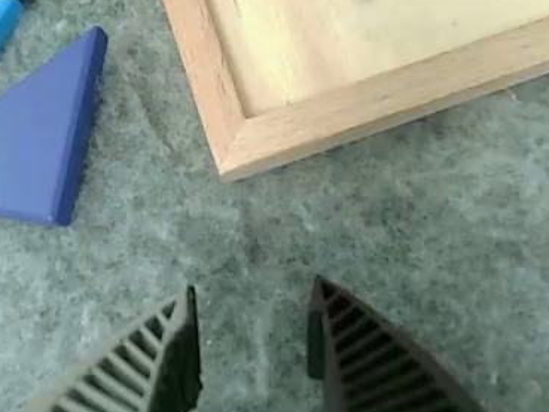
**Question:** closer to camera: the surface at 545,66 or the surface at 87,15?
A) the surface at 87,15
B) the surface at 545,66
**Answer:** B

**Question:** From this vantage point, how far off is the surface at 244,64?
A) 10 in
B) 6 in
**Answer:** B

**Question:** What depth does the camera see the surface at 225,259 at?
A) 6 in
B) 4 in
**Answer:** A

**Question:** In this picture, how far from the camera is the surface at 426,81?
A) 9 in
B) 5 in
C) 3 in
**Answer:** B

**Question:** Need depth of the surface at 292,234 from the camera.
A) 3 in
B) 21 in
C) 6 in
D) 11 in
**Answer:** C

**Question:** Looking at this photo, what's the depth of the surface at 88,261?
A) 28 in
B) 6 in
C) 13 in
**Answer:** B

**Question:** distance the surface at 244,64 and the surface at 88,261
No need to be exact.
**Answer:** 2 in

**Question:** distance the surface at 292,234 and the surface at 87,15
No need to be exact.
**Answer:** 3 in

